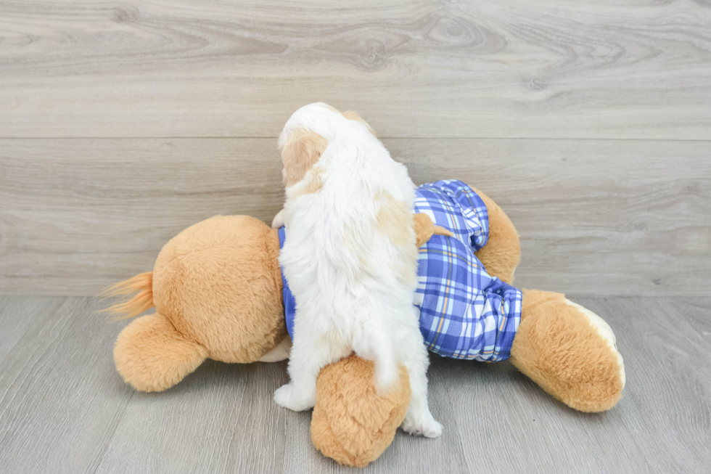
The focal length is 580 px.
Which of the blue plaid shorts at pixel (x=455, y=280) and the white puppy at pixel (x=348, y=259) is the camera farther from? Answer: the blue plaid shorts
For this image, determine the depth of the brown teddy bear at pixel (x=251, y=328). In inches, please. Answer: 22.1 in
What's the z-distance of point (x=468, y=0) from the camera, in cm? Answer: 60.6 cm
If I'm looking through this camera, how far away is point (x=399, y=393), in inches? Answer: 18.8 in
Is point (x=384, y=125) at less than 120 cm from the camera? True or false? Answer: true
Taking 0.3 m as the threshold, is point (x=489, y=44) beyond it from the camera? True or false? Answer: true
